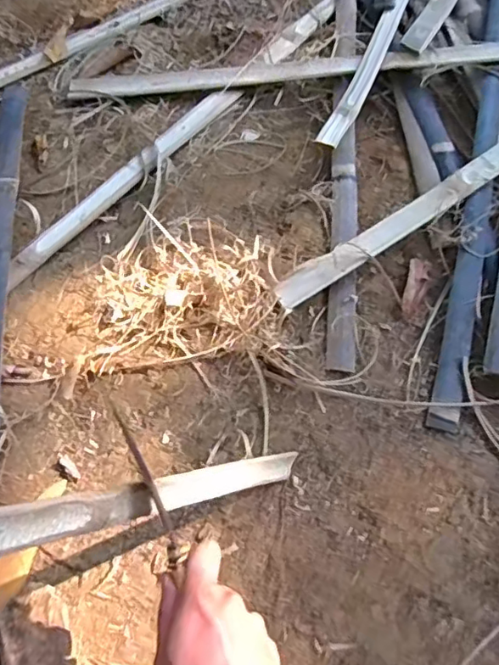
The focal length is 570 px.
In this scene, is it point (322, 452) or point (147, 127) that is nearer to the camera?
point (322, 452)

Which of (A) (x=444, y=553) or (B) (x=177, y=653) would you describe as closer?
(B) (x=177, y=653)

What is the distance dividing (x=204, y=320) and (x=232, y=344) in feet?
0.145

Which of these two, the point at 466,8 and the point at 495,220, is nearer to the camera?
the point at 495,220

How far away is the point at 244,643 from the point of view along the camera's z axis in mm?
388

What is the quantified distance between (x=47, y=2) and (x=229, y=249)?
1.897 feet

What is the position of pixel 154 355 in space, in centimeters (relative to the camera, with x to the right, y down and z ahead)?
(-11.3, 2.5, 66.7)

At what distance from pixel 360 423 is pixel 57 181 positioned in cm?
51.1

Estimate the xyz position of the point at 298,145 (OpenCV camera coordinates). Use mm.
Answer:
(68, -268, 803)

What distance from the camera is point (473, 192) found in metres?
0.735

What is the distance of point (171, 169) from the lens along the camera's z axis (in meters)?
0.764

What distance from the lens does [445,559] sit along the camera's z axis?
2.027 ft

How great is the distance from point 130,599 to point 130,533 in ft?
0.196

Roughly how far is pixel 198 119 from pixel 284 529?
55.1cm

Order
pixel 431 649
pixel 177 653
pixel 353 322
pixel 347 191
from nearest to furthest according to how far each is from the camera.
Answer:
pixel 177 653
pixel 431 649
pixel 353 322
pixel 347 191

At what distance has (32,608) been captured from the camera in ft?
1.773

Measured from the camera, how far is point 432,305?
28.32 inches

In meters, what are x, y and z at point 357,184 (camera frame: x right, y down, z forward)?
(0.145, -0.203, 0.774)

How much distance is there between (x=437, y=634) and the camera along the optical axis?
1.962 feet

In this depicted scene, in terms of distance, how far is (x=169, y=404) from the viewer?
2.150ft

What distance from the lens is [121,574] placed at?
594 millimetres

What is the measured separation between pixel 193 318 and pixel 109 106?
0.374 metres

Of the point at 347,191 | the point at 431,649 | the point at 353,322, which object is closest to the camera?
the point at 431,649
